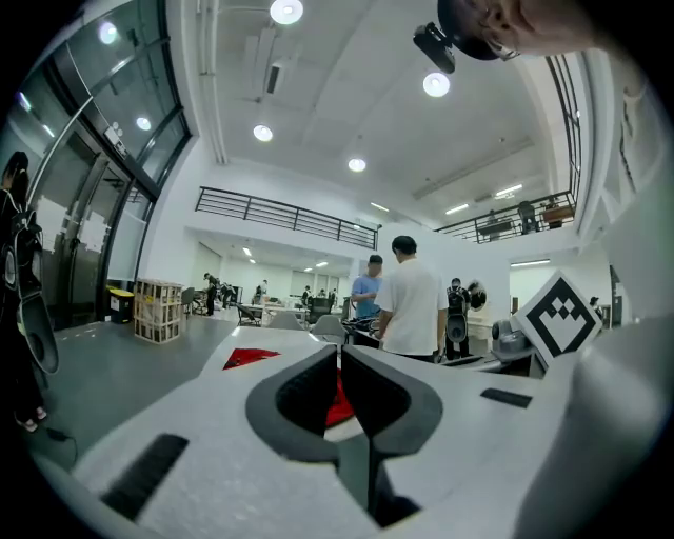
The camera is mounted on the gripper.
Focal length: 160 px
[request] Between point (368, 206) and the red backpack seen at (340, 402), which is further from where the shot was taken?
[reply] Point (368, 206)
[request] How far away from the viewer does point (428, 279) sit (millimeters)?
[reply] About 1006mm
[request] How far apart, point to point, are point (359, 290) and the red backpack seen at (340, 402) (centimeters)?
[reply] About 155.5cm
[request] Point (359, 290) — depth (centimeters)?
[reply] About 195.5cm
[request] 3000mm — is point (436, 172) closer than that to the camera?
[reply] Nope
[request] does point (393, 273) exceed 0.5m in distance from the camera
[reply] Yep
